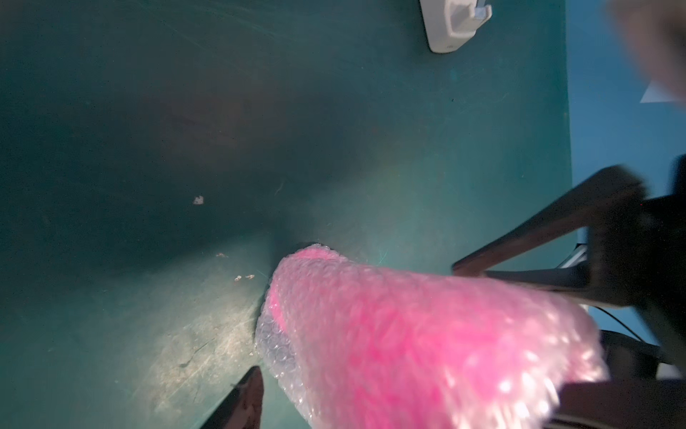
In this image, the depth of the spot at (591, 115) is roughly 0.405 m.
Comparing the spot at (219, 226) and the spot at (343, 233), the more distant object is the spot at (343, 233).
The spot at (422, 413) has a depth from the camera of 0.068 m.
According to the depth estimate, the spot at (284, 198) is 0.193 m from the camera.
